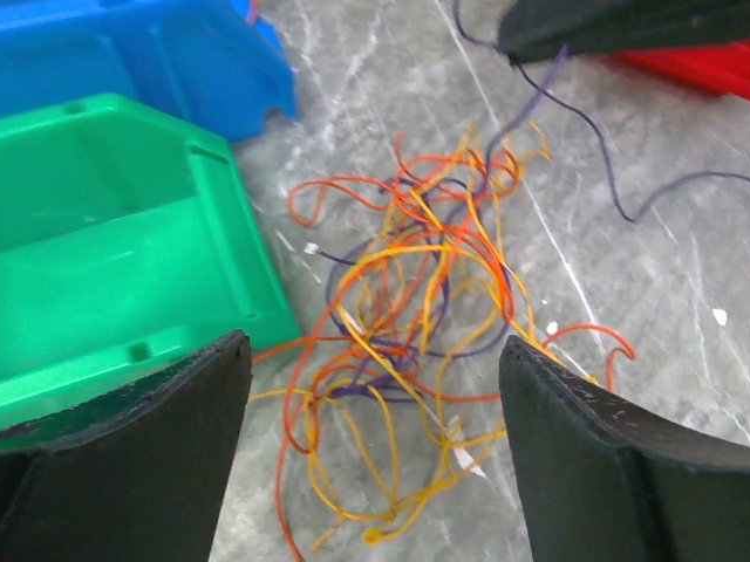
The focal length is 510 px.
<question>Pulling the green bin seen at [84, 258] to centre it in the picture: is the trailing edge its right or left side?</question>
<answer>left</answer>
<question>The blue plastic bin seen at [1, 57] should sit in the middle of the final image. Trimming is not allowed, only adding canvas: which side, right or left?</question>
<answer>left</answer>
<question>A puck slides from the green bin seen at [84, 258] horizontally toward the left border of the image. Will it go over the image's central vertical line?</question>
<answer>no</answer>
